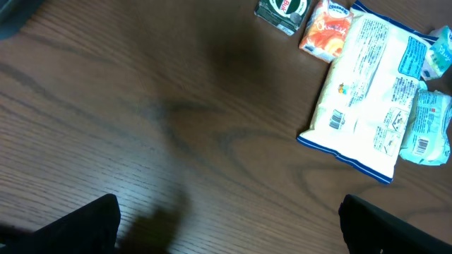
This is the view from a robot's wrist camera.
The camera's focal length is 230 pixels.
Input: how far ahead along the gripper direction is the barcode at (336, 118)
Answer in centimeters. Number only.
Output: 20.0
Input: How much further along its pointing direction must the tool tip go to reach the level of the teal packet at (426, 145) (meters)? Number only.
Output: 0.195
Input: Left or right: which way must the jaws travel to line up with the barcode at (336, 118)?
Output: right
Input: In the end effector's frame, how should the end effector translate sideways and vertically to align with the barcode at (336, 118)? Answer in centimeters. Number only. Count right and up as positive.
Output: [14.1, -4.8]
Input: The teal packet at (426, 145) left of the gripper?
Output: no
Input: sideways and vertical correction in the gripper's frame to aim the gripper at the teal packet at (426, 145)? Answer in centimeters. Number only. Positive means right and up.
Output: [27.0, -8.5]
